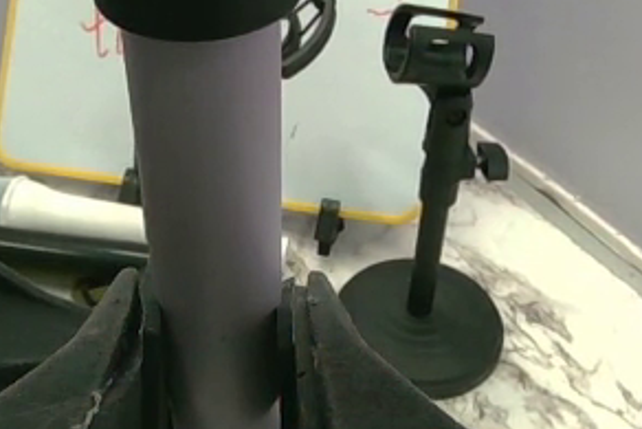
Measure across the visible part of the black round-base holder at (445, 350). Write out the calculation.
Actual size ≈ 10.8 cm
Edge pixels: (374, 265), (486, 377)
Size in pixels = √((486 - 374)² + (377 - 265)²) = 158 px
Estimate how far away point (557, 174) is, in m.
0.694
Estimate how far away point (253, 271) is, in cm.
11.4
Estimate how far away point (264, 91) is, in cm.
10.0
